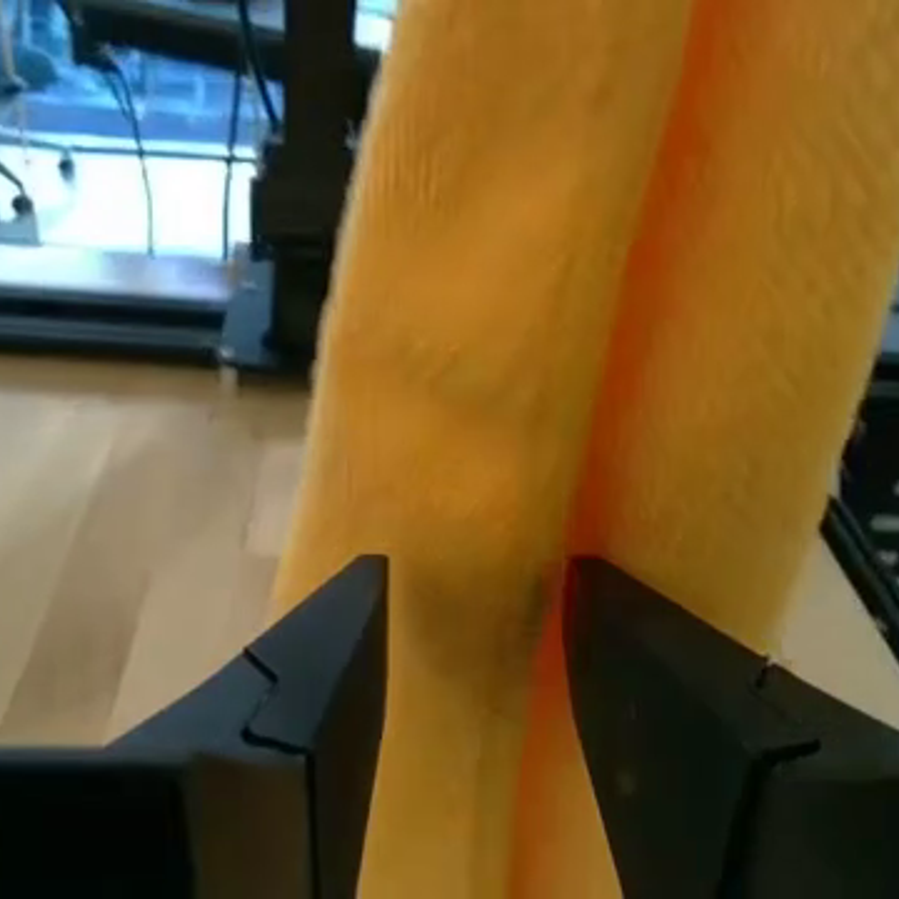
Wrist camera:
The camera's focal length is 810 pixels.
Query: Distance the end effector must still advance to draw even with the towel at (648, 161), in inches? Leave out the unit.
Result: 0.3
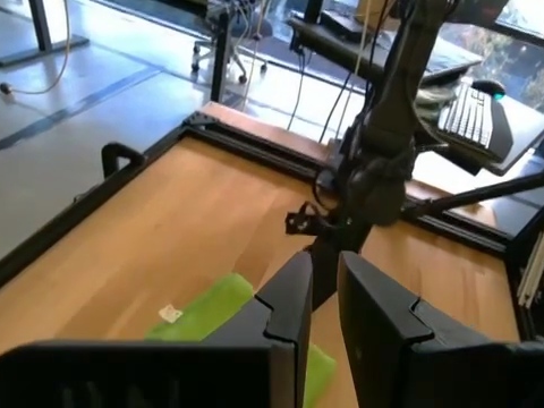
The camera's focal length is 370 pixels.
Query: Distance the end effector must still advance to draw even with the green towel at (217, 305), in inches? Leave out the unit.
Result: 13.1
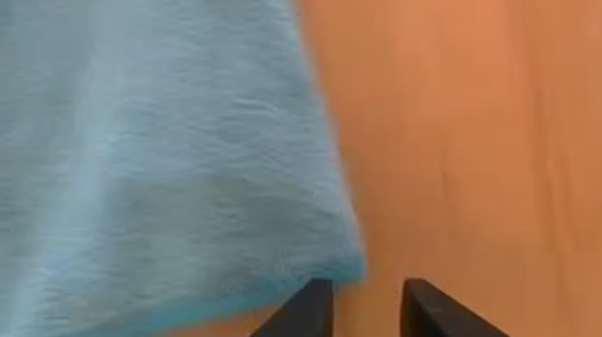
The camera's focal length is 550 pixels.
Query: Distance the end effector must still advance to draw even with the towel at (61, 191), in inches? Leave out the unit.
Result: 0.5
